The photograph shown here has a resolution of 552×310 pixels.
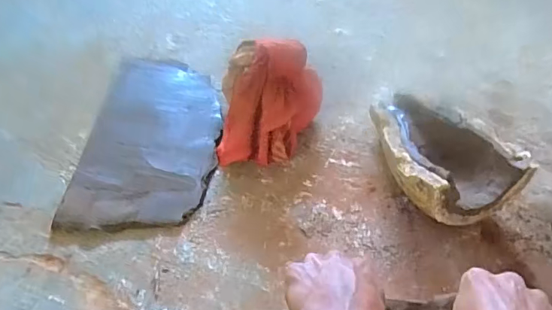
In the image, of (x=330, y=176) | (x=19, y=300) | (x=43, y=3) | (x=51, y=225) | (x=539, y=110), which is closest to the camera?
(x=19, y=300)

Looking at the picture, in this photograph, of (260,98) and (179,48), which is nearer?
(260,98)

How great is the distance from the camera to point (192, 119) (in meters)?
0.740

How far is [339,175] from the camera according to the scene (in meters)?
0.699

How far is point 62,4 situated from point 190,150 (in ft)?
1.567

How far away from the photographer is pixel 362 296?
36.9 cm

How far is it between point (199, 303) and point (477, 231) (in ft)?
1.326

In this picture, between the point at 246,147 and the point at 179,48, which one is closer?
the point at 246,147

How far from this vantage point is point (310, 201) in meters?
0.665

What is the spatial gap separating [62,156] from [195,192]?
21.6 centimetres

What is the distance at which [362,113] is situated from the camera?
0.782m

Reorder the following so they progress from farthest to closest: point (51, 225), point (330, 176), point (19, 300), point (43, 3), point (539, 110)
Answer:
point (43, 3)
point (539, 110)
point (330, 176)
point (51, 225)
point (19, 300)

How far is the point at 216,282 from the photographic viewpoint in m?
0.587

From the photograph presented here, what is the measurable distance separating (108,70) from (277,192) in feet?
1.258

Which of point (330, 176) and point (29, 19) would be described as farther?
point (29, 19)

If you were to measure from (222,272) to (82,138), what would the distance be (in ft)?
1.047

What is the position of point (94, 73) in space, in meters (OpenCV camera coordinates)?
(-0.321, -0.144, 0.787)

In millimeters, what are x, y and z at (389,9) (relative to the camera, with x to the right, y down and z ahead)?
(255, -327, 1002)

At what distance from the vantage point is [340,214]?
25.75 inches

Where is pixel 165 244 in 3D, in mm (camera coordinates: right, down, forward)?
(-151, 123, 611)

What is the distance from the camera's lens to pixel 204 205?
0.651m

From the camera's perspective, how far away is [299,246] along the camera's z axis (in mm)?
618

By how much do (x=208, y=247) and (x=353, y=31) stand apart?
0.564 metres
